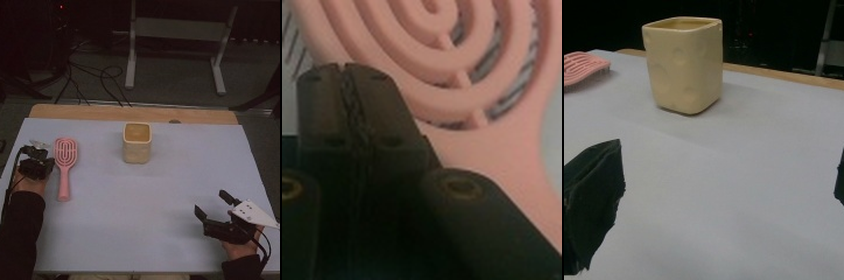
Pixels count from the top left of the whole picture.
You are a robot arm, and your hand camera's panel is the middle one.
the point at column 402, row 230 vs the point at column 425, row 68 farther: the point at column 425, row 68
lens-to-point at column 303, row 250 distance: 6.1 cm
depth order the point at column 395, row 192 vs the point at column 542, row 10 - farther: the point at column 542, row 10
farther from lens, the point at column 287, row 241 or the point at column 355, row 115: the point at column 355, row 115
